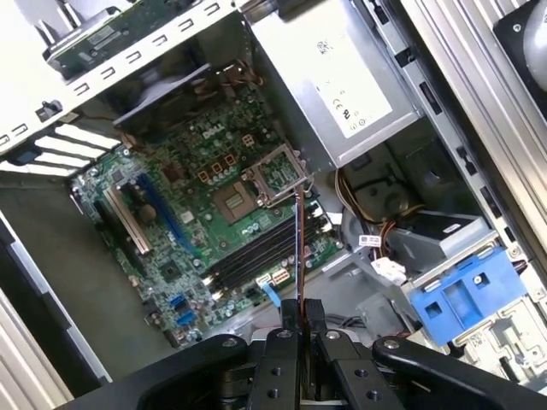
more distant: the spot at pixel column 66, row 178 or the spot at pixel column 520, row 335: The spot at pixel column 66, row 178
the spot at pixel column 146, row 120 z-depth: 28.6 cm
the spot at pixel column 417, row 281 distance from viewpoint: 25.7 cm
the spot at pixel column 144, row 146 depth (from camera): 39.6 cm
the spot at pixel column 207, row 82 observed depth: 28.6 cm
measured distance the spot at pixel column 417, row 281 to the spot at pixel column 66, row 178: 39.1 cm
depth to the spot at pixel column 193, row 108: 32.5 cm
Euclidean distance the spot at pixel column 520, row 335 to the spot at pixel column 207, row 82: 32.9 cm
